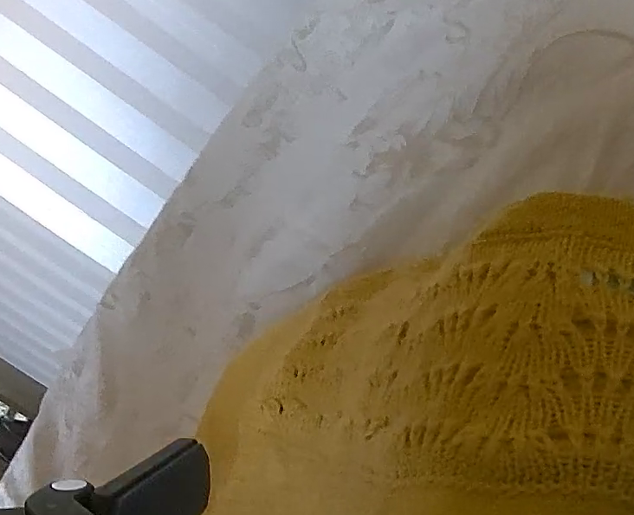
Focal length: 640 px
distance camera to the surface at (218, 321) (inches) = 15.1
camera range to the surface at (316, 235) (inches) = 12.3
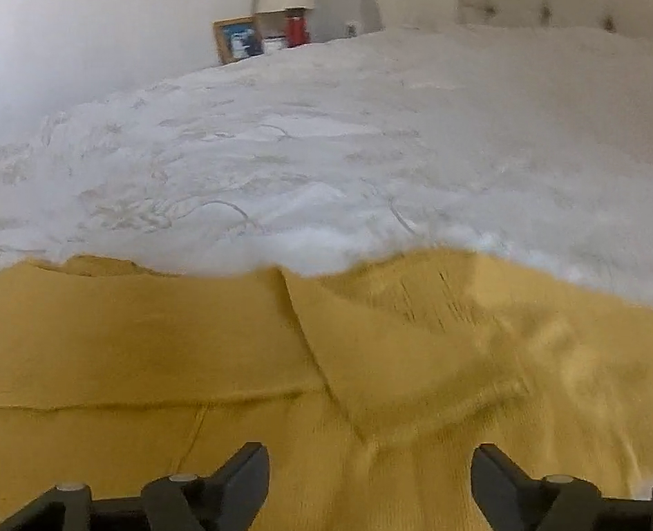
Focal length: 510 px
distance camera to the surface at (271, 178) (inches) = 18.0
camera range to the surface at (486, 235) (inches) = 13.9
